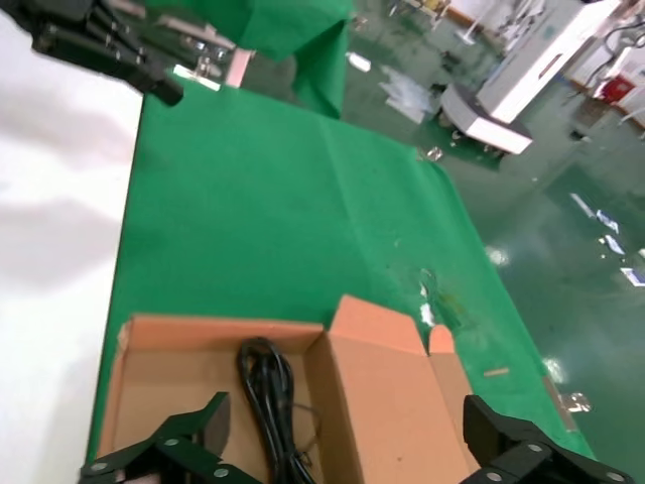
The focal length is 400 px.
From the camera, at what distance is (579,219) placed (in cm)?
308.1

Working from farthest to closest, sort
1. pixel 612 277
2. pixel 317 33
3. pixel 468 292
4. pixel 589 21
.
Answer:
1. pixel 612 277
2. pixel 589 21
3. pixel 317 33
4. pixel 468 292

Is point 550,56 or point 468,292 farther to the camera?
point 550,56

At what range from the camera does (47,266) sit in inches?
13.66

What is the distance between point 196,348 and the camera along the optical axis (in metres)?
0.36

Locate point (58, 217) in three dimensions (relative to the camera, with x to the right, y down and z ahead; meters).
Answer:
(-0.259, -0.027, 0.381)

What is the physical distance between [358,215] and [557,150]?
13.366 feet

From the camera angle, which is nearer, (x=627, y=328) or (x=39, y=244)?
(x=39, y=244)

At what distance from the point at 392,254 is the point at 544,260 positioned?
2222mm

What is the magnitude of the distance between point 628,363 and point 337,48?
2.23 metres

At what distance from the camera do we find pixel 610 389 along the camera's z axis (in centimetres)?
192.1

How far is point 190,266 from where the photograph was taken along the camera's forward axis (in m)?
0.42

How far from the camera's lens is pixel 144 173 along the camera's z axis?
1.525 feet

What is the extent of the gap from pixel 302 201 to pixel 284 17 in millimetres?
937

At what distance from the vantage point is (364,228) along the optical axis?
59.7 cm

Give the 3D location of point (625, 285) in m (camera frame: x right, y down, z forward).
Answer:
(2.098, 0.288, 2.723)

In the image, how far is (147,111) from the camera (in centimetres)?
53.2

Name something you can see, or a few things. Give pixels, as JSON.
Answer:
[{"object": "cable", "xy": [272, 402]}]
